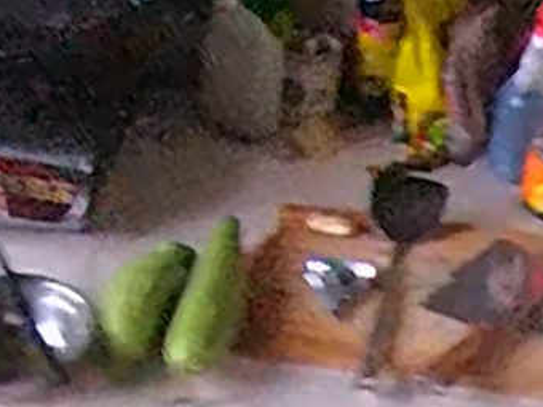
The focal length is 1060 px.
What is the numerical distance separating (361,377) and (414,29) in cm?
57.0

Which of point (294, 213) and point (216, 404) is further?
point (294, 213)

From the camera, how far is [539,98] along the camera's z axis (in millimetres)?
1391

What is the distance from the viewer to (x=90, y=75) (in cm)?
142.4

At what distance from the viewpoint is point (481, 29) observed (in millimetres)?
1456

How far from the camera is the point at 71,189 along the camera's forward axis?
122.3 centimetres

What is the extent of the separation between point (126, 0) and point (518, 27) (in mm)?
548

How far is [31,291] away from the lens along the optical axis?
3.500 ft

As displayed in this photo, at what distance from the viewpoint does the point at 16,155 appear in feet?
4.06

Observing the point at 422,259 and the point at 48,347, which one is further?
the point at 422,259

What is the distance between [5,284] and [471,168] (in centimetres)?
64.1

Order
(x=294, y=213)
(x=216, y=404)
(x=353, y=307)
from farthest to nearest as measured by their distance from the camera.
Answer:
(x=294, y=213) → (x=353, y=307) → (x=216, y=404)

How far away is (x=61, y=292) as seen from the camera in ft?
3.47

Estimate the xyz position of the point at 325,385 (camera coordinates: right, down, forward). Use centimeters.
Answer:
(5.2, 17.7, 104.0)

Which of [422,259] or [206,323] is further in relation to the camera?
[422,259]

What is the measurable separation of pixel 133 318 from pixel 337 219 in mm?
269

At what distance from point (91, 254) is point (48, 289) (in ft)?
0.44

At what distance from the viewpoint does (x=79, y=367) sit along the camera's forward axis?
102.7cm

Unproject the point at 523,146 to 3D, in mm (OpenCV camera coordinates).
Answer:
(334, -76, 1392)

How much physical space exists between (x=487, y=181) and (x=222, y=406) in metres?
0.56

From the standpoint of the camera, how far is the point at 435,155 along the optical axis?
4.759 feet

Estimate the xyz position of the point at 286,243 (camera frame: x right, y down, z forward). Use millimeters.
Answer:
(17, 44, 1172)

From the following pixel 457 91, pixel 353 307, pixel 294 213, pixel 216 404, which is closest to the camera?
pixel 216 404
